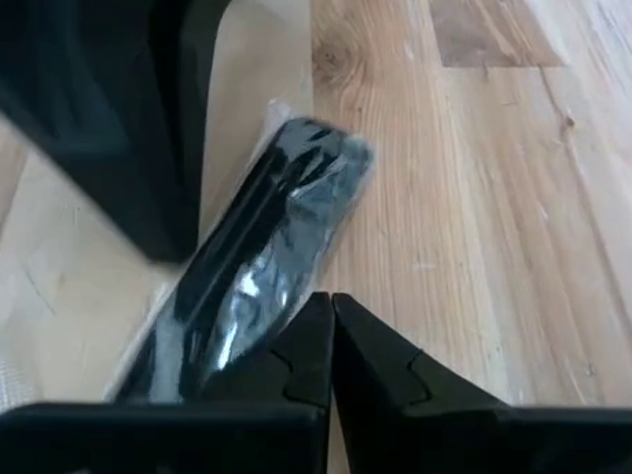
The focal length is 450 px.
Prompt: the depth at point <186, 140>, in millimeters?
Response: 101 millimeters.

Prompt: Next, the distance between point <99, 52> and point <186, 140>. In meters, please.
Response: 0.026 meters.

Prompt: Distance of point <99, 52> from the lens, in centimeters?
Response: 8.0 centimeters.

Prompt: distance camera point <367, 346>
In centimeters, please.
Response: 7.8 centimeters.

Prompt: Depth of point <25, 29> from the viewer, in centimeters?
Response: 7.3 centimeters.

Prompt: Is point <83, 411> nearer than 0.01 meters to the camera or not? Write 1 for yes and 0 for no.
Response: 0

